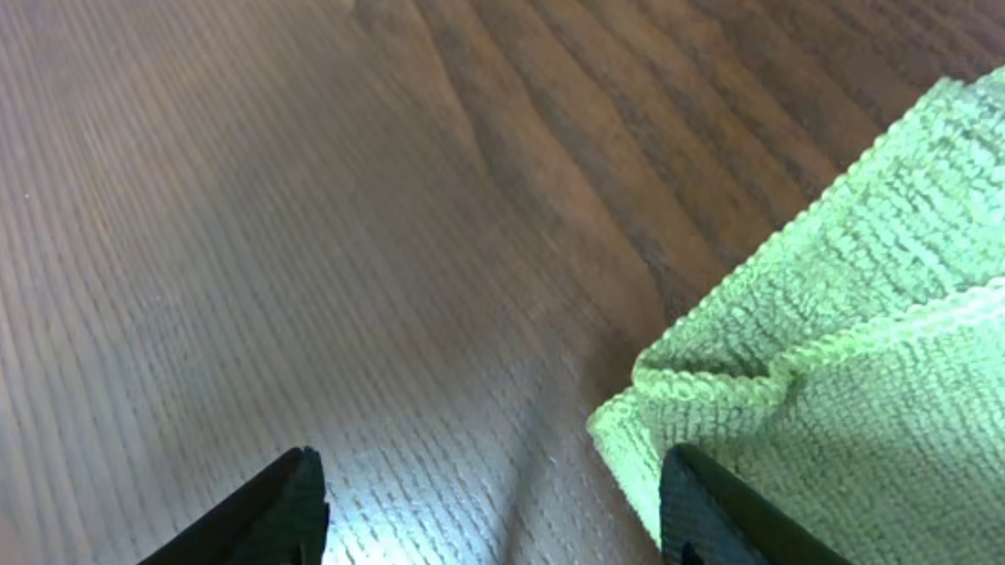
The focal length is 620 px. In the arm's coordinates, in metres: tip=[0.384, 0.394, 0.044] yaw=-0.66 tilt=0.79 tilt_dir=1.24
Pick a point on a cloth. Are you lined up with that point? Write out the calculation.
Cloth: pixel (873, 371)
Spot straight below the gripper: (551, 486)
Error right in the picture ≈ 0.061 m
Error up in the picture ≈ 0.019 m
Picture right, in the arm's axes = (cos(yaw), sin(yaw)) = (cos(-0.66), sin(-0.66)) = (0.790, -0.613)
Picture up, in the arm's axes = (-sin(yaw), cos(yaw)) = (0.613, 0.790)
Move = error right × picture right + error up × picture up = 0.061 × (0.790, -0.613) + 0.019 × (0.613, 0.790) = (0.060, -0.022) m
New position = tip + move = (0.384, 0.394) + (0.060, -0.022) = (0.444, 0.372) m
Length of the move = √(0.060² + (-0.022)²) = 0.064 m
Lined up (within 0.02 m)? 0.064 ≥ 0.02, so no
